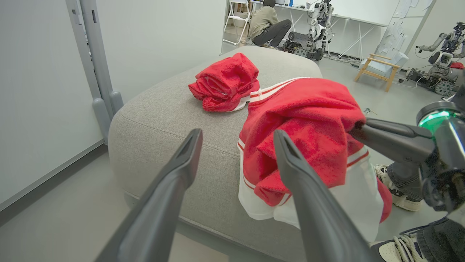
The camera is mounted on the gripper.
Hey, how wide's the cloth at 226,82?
Looks like 13.4 centimetres.
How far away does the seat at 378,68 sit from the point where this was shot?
It's roughly 202.4 centimetres from the lens.
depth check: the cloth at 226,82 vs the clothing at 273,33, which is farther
The clothing is the more distant one.
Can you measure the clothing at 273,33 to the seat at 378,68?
Just about 142.4 centimetres.
